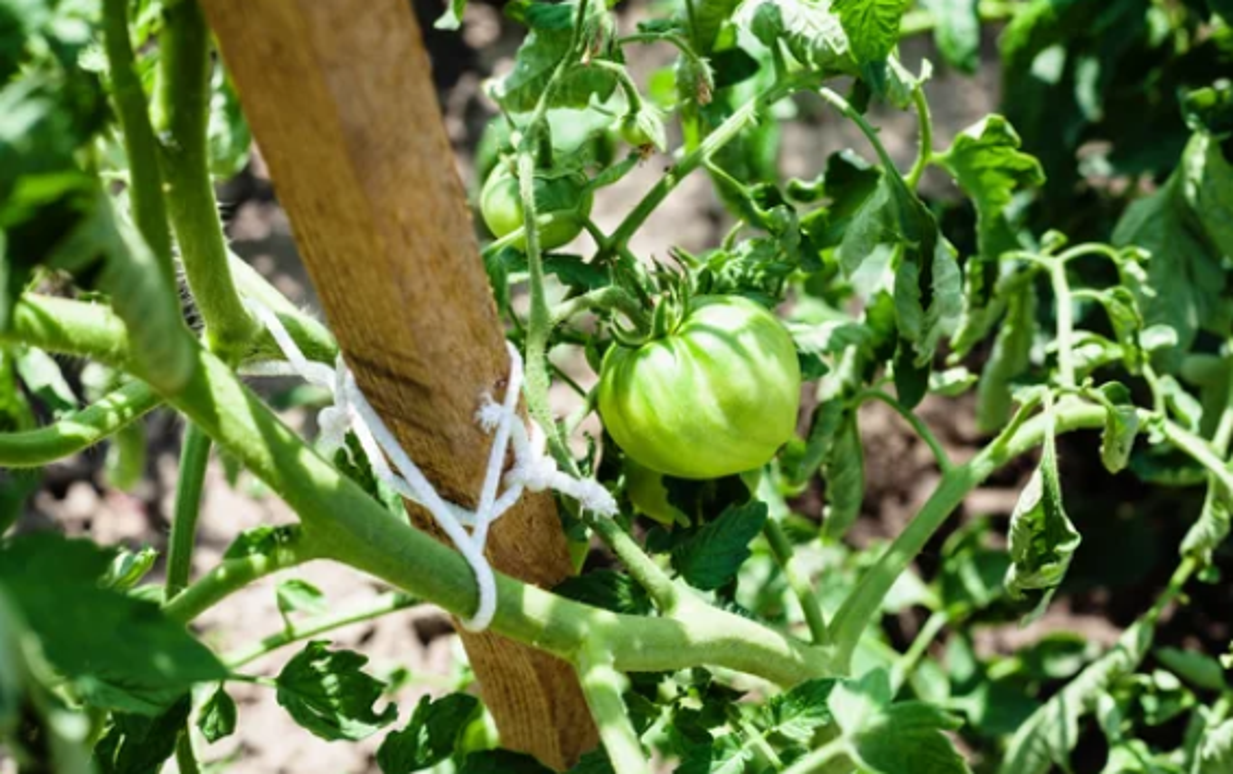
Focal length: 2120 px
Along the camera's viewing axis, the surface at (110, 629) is 17.9 in out.
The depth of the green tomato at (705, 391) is 24.9 in.
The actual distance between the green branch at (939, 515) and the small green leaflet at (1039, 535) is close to 1.6 in.
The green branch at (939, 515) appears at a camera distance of 28.3 in.
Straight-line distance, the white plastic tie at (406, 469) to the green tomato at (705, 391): 3.8 in.
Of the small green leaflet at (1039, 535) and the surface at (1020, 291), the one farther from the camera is the surface at (1020, 291).
